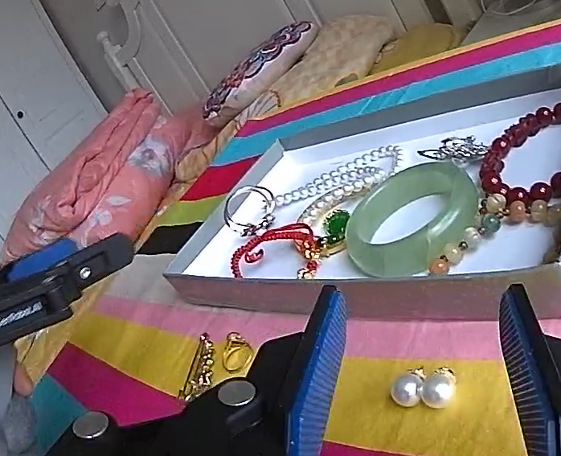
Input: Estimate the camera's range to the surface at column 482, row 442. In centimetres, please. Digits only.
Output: 15.5
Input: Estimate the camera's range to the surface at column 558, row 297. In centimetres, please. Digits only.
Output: 16.0
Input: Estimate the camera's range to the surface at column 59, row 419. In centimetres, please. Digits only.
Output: 38.6
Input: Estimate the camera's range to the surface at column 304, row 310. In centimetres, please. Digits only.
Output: 27.2
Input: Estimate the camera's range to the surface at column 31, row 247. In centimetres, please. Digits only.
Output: 134.5
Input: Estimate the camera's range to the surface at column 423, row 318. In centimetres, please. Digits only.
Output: 21.7
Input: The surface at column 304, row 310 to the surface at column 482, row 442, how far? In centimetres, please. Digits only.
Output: 13.4
